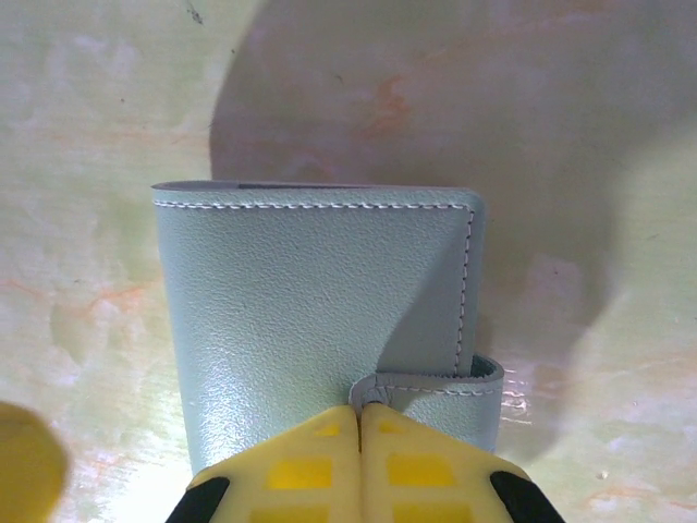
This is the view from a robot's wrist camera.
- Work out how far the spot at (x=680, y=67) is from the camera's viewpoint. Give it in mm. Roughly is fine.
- 84 millimetres.
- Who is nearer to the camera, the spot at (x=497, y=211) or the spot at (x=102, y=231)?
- The spot at (x=497, y=211).
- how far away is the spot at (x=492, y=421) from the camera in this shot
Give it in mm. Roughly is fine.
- 98 millimetres.
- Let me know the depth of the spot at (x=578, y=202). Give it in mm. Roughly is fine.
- 94 millimetres.
